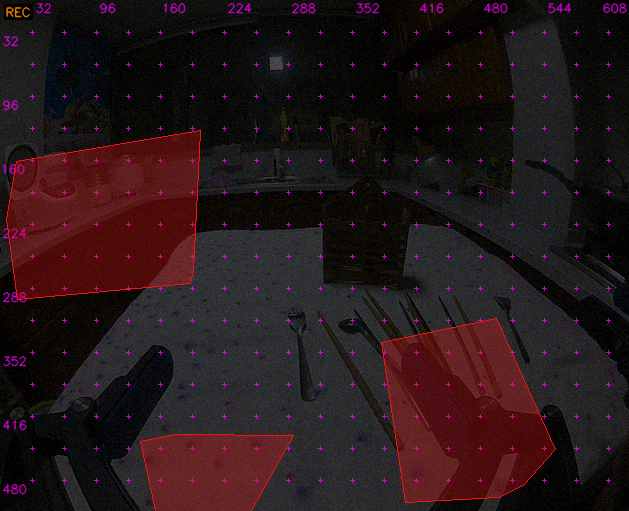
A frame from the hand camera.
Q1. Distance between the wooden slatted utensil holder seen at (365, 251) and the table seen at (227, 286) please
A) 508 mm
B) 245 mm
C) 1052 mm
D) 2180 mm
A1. B)

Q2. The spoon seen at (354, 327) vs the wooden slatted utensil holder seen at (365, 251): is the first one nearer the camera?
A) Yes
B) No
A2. A)

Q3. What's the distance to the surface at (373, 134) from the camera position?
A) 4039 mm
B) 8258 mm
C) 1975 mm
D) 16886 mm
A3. C)

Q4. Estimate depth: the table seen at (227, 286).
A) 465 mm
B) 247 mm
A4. A)

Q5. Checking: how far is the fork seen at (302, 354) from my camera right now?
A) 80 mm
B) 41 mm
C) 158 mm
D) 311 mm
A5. D)

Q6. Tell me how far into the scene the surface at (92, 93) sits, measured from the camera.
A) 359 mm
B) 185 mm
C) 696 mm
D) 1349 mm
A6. D)

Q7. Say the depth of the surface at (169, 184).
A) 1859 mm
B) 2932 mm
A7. A)

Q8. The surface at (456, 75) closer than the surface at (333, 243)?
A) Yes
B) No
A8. B)

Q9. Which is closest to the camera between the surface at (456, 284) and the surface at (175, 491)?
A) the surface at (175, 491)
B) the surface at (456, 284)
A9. A)

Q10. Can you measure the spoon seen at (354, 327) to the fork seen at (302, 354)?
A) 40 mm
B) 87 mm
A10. B)

